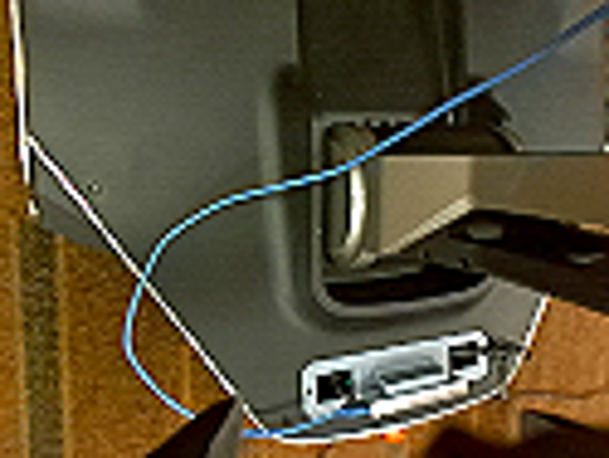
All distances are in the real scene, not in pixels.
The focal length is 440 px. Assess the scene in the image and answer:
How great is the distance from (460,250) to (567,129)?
0.362 metres

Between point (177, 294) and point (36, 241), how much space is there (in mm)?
370

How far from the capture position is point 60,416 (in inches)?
26.19

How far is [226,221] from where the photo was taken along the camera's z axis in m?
0.377

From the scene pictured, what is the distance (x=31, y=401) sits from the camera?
2.130 ft

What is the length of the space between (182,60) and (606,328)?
1.152 m

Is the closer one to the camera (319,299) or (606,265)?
(606,265)

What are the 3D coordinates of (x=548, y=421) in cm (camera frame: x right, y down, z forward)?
(5.7, 4.5, 10.3)

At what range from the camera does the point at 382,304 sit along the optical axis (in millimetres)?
420

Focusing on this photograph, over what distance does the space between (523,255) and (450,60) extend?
0.318 m

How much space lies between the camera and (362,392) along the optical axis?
0.435m

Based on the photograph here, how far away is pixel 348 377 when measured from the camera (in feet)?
1.427

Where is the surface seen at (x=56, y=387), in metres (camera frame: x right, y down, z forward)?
(-0.369, 0.235, 0.657)

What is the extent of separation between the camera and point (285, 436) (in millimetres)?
412

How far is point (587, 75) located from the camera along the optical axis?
0.537 meters

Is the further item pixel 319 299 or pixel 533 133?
pixel 533 133

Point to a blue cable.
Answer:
(138, 304)
